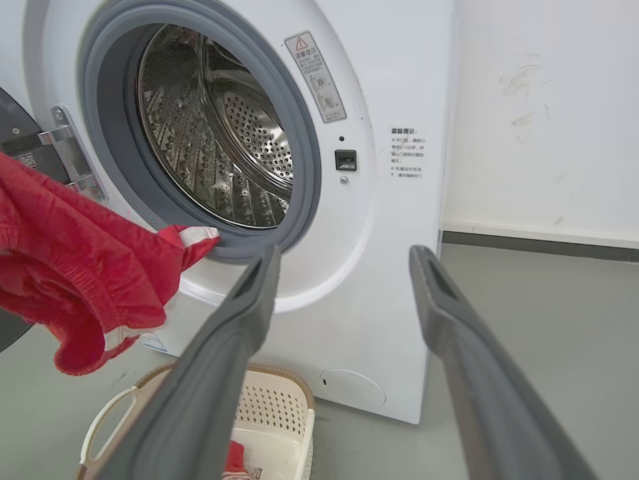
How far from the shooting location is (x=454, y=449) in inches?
20.16

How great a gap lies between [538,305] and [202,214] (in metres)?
0.775

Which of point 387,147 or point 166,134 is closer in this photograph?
point 387,147

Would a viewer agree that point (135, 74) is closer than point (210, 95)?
Yes

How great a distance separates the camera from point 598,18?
0.599m

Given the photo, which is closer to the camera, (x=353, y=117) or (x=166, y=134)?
(x=353, y=117)

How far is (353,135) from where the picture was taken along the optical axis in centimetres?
32.6

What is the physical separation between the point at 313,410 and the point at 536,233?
777 millimetres

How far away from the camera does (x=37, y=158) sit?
0.448m

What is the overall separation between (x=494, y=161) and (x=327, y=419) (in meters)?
0.733

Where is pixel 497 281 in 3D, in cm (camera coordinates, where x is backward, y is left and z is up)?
(-83.5, -47.0, -11.0)

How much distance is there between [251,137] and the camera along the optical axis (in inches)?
31.15

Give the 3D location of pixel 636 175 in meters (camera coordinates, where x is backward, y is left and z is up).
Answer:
(-0.707, -0.751, 0.153)

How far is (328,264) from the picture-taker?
43.4 centimetres

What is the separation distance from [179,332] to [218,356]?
0.648 meters

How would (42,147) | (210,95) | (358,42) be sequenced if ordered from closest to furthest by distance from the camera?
(358,42), (42,147), (210,95)

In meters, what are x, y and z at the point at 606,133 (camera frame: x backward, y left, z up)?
(-0.691, -0.658, 0.246)

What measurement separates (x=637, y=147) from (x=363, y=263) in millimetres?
774

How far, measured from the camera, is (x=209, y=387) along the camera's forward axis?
0.222 feet

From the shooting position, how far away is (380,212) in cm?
34.0

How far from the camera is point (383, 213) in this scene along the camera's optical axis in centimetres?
33.8

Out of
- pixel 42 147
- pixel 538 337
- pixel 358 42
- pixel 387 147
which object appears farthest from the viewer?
pixel 538 337
